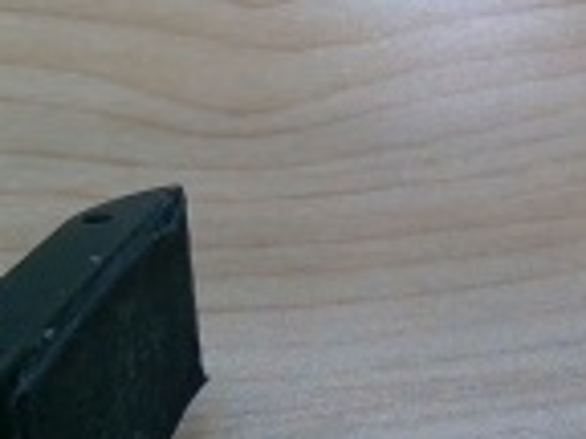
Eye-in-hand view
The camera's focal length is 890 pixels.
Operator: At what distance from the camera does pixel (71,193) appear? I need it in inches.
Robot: 5.4 in
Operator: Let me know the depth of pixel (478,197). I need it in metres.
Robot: 0.135 m
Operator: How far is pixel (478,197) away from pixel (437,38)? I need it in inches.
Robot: 1.4 in
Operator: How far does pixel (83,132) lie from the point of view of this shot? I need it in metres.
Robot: 0.143 m
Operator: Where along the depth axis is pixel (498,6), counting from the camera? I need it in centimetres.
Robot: 16.0 cm
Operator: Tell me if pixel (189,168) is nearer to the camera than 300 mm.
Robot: yes
